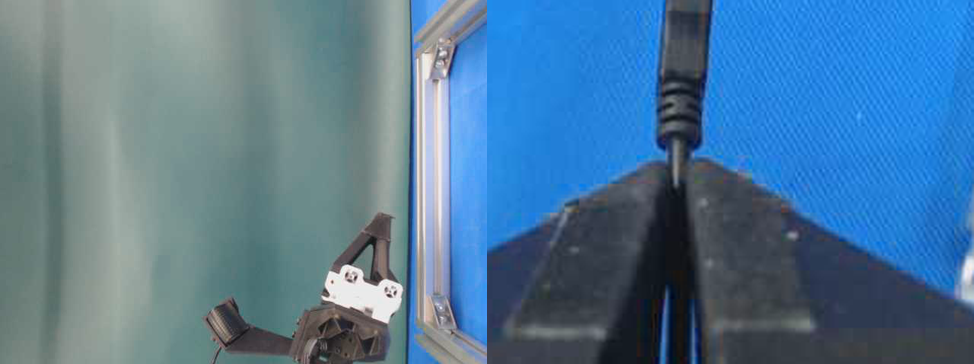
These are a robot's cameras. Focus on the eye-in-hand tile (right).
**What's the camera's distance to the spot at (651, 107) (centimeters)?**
26.2 cm

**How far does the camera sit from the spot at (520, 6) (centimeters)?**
27.2 cm

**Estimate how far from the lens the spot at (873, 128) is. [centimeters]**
26.1 cm

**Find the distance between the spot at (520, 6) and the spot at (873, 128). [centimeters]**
8.7 cm

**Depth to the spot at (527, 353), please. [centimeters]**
7.8 cm

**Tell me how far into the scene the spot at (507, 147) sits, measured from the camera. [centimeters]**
25.7 cm

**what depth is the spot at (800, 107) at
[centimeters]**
26.3 cm

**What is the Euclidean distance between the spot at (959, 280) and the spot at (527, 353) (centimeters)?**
16.8 cm

